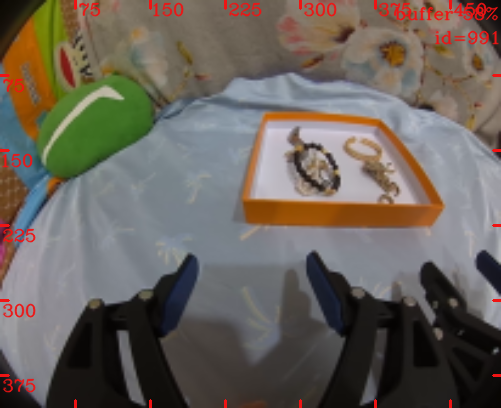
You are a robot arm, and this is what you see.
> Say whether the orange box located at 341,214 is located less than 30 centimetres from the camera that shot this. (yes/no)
yes
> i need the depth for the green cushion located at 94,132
31.1 centimetres
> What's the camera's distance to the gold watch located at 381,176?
19.0 centimetres
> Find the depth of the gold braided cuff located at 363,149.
24.6 centimetres
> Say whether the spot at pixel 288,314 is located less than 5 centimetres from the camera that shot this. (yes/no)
no
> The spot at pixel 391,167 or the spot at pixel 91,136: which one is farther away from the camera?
the spot at pixel 91,136
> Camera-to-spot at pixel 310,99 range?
32.6 centimetres
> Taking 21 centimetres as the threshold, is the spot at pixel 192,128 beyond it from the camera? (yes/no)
yes
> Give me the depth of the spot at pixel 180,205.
20.3 centimetres
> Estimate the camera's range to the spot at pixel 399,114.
25.9 centimetres
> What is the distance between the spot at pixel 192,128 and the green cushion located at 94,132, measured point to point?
24.8 centimetres
